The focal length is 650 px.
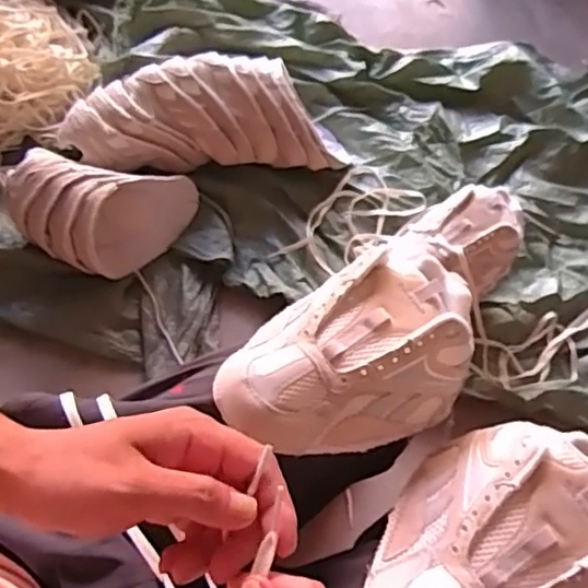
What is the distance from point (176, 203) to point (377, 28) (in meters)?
0.644

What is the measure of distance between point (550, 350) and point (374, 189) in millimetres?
389

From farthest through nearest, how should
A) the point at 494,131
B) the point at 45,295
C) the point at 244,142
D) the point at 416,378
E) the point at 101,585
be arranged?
the point at 494,131, the point at 244,142, the point at 45,295, the point at 416,378, the point at 101,585

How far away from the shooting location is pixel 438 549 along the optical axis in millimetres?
451

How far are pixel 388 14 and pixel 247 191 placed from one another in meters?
0.567

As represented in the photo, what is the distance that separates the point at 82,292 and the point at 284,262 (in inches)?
12.65

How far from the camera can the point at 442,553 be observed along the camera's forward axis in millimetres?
448

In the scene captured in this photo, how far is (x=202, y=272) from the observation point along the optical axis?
3.398 feet

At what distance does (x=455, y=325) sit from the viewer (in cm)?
49.5

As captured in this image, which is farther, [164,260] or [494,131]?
[494,131]

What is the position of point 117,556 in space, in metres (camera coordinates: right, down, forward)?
(-0.119, 0.177, 0.436)

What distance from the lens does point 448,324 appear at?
49.3cm

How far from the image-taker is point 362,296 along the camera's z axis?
1.728 feet

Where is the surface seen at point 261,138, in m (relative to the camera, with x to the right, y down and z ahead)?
(-0.055, -0.258, 1.080)

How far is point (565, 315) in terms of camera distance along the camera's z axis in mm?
1067

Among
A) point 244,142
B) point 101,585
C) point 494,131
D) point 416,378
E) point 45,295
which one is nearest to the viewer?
point 101,585

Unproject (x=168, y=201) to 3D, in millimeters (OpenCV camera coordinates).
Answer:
(-198, -145, 1019)

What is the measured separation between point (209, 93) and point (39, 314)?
0.432 meters

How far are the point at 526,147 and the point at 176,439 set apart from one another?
1042mm

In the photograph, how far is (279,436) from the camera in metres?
0.471

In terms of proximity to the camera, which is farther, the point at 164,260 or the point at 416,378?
the point at 164,260

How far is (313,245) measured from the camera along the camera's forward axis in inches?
42.39

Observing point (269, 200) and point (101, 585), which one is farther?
point (269, 200)
